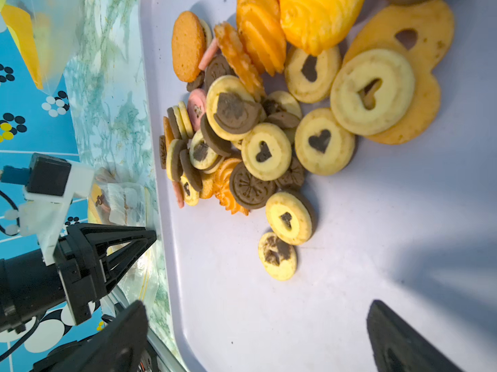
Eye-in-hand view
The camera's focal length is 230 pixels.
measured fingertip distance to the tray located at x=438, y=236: 8 cm.
